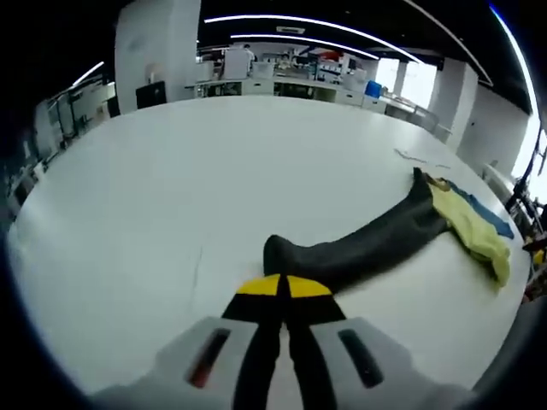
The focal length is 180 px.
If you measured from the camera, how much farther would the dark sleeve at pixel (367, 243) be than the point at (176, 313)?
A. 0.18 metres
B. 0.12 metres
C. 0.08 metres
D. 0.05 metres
D.
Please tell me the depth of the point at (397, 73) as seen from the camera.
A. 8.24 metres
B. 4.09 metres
B.
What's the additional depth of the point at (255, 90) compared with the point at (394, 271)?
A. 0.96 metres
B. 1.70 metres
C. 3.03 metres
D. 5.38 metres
B.
